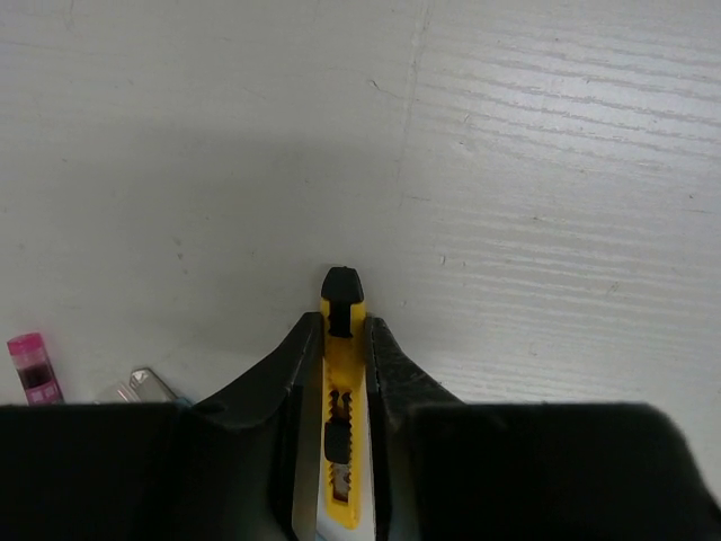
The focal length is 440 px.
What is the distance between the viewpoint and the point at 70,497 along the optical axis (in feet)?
0.10

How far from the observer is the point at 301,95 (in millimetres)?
134

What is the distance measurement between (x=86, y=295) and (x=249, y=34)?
106mm

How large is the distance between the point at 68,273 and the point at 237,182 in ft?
0.24

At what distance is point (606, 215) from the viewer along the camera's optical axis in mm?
135

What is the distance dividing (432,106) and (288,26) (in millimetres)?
48

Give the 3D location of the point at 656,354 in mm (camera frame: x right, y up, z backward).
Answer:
(97, -26, -144)

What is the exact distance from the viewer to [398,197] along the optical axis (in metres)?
0.14

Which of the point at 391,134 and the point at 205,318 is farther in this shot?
the point at 205,318

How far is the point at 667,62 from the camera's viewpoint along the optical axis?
0.12 m

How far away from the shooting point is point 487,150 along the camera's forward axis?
133 millimetres

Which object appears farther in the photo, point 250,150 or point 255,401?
point 250,150

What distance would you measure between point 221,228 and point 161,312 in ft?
0.13

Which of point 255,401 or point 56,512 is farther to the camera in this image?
point 255,401

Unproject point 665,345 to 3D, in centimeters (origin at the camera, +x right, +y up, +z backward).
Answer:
(9.9, -2.2, -14.3)

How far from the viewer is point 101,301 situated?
157 mm

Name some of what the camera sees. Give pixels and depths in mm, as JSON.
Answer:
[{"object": "yellow-black utility knife", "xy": [341, 372], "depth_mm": 144}]

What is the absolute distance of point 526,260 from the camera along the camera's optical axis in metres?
0.14
